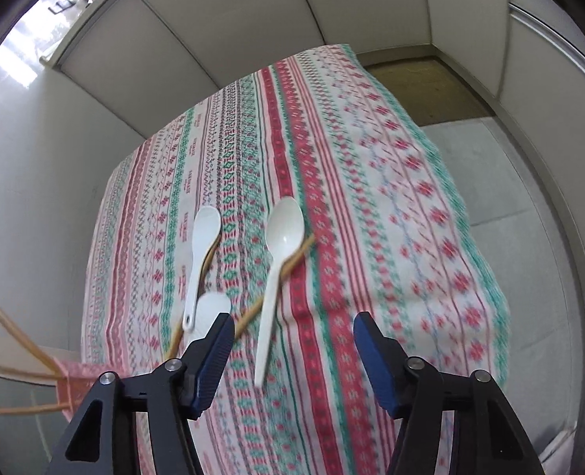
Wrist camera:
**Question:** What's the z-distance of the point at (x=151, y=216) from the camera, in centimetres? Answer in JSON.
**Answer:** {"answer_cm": 32}

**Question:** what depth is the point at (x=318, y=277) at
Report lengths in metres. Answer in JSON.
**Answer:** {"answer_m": 0.19}

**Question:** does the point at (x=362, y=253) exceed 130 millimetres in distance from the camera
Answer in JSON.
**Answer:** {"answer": true}

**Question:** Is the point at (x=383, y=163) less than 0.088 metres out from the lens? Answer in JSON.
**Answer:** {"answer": false}

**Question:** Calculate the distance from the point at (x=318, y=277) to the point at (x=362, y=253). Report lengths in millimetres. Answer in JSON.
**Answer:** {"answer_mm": 39}

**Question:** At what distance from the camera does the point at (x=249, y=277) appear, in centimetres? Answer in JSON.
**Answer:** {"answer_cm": 22}

